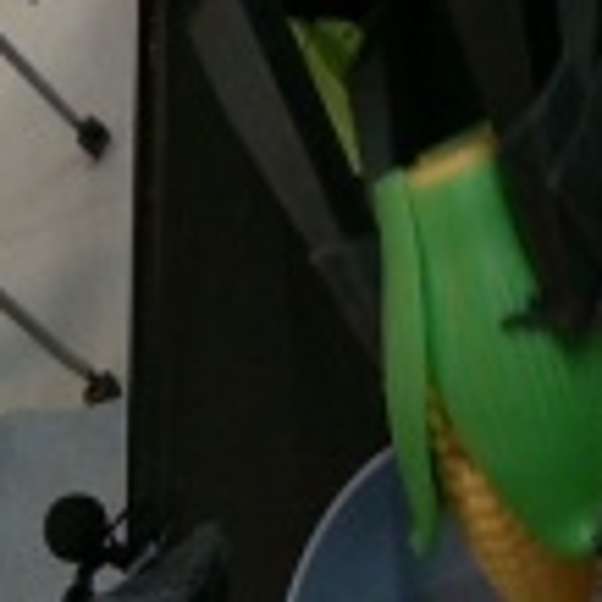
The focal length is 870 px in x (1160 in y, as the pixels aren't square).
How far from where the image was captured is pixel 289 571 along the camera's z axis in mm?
354

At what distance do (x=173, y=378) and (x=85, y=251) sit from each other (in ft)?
5.00

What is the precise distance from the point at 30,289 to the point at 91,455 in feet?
4.47

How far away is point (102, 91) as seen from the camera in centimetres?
207.1

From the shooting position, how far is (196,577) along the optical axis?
124 millimetres

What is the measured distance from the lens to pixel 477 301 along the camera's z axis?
144 millimetres

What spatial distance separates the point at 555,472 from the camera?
5.67 inches

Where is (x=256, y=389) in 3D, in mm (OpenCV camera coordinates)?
(-20, 31, 399)

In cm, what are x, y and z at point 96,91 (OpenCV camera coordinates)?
(-45.8, -34.8, 208.4)

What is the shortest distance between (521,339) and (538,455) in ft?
0.05

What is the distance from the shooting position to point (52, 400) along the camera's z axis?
178.5 cm

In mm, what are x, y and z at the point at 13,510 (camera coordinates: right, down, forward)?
(-228, 126, 700)

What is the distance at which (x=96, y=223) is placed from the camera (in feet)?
6.28

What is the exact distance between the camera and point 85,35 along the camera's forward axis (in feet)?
7.18

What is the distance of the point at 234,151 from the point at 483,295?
330 millimetres

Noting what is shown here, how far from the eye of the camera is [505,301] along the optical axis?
0.14 m
